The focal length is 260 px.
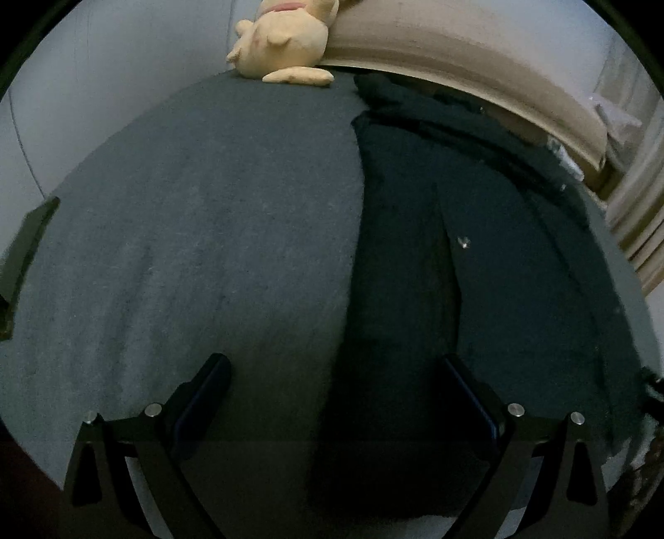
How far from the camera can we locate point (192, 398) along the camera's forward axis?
0.272 feet

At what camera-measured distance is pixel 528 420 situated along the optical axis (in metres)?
0.061

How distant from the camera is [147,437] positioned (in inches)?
2.20

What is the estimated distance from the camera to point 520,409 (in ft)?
0.224

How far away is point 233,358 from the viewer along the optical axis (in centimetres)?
11.9

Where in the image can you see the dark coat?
[477, 270]

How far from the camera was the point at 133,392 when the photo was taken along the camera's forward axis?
0.303 ft

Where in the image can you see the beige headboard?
(477, 62)

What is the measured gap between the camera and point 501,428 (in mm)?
62

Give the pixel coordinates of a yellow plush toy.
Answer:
(286, 45)

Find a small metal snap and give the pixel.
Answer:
(463, 242)
